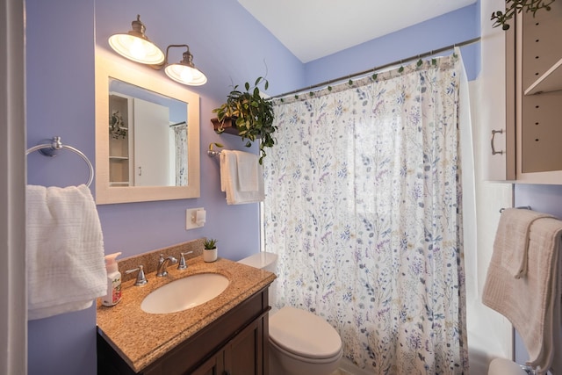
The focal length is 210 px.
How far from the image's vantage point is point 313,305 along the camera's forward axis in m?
1.68

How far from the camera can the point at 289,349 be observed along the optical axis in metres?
1.17

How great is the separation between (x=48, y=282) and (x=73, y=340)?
0.25m

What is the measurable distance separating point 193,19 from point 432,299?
2.25 metres

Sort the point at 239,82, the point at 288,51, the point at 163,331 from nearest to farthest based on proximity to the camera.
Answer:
the point at 163,331
the point at 239,82
the point at 288,51

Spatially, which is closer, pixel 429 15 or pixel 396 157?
pixel 396 157

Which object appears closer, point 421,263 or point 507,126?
point 507,126

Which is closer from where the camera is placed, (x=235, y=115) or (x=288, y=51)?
(x=235, y=115)

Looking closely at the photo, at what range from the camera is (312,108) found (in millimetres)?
1623

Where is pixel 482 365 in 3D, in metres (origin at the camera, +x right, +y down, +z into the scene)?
(1.37, 1.21, 1.43)

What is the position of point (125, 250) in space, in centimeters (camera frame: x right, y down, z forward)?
(-74, 30, 100)

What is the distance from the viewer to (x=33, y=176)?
527 mm

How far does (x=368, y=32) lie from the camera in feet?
6.55

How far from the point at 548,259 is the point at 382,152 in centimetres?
92

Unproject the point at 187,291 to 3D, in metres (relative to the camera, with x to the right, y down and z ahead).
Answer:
(-0.48, 0.54, 1.09)

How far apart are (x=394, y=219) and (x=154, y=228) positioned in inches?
55.8

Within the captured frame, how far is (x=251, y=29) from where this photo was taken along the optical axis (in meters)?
1.77

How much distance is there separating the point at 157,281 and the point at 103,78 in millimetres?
962

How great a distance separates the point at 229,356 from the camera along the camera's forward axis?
0.85 m

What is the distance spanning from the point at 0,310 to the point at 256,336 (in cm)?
94

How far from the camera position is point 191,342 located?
0.71 metres

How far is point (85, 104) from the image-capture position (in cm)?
62

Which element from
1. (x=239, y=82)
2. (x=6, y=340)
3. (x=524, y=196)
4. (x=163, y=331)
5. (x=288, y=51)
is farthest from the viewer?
(x=288, y=51)
